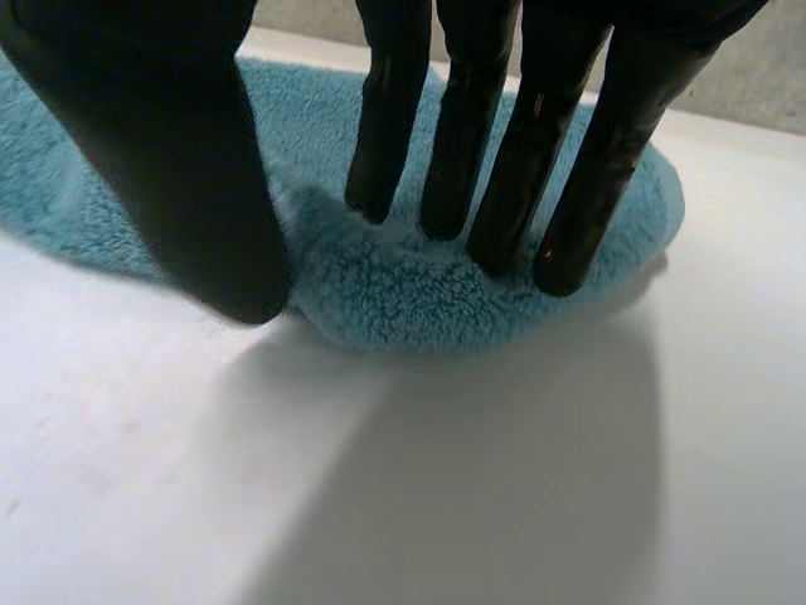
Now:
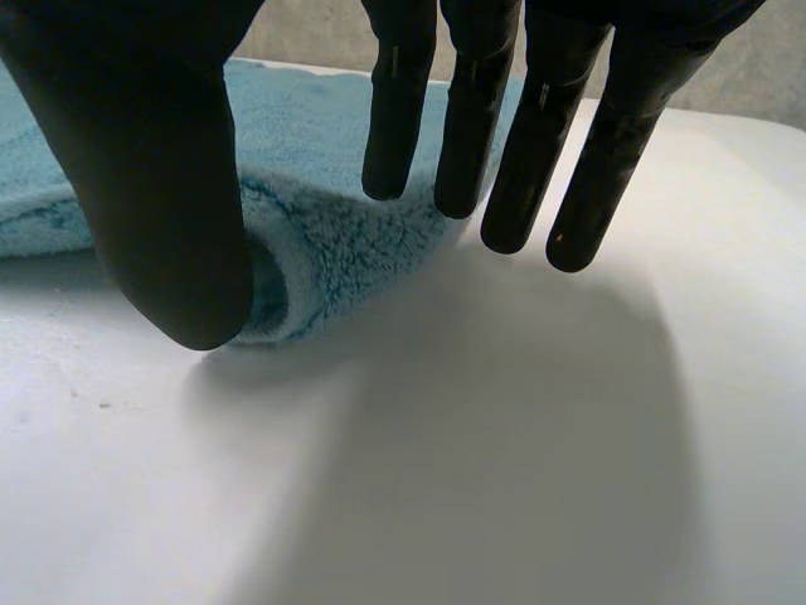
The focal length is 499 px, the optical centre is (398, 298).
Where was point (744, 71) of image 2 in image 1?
out of view
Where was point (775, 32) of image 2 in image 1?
out of view
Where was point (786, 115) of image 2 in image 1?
out of view
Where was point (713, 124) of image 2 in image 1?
out of view
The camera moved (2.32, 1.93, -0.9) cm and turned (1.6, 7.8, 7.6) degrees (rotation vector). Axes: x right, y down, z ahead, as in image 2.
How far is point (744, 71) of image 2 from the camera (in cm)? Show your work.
Match in image 1: out of view, so can't triangulate
Depth by eye ≈ 53.4 cm
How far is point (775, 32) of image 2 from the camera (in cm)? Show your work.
Match in image 1: out of view, so can't triangulate
Depth by eye ≈ 51.2 cm
